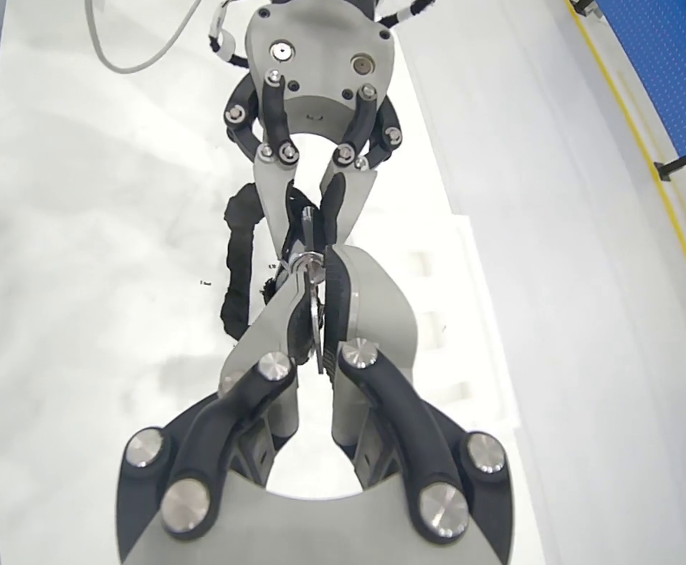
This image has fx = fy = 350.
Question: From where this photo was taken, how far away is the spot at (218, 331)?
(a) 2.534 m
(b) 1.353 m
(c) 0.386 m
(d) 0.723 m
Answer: c

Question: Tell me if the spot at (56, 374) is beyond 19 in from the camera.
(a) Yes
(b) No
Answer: b

